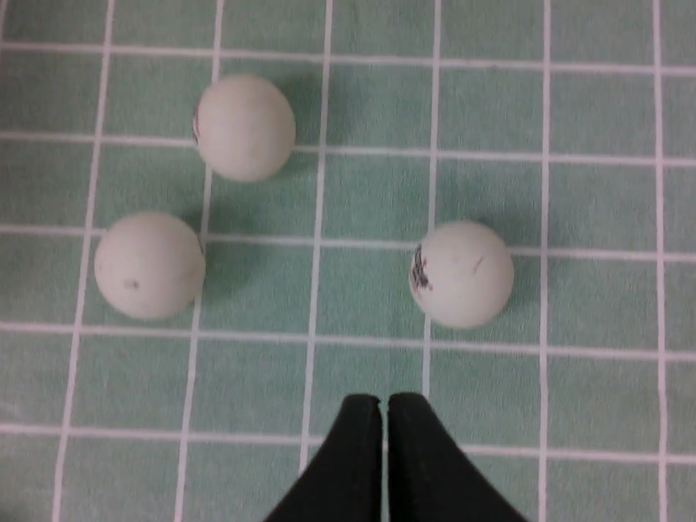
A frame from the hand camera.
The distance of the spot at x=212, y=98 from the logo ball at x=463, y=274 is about 11.5 cm.
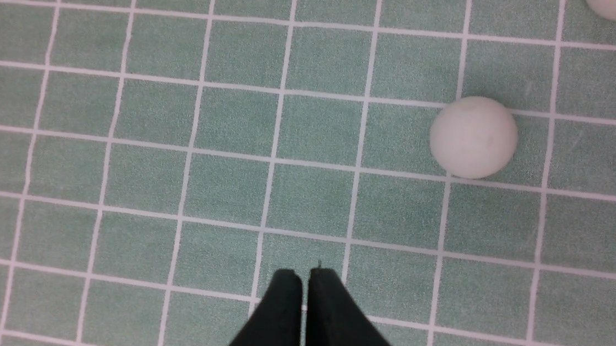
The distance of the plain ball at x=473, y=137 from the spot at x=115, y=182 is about 19.4 cm.
